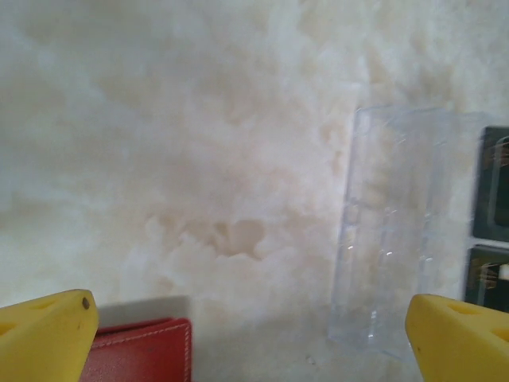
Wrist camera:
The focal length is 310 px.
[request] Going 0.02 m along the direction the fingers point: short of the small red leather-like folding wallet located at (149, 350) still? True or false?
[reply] true
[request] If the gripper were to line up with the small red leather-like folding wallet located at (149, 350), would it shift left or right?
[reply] left
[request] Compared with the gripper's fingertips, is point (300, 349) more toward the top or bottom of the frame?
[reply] bottom
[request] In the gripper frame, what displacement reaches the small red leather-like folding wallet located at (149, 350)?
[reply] 0.055 m to the left, then 0.078 m down, then 0.044 m forward
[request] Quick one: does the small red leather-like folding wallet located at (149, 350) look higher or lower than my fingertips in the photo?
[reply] lower
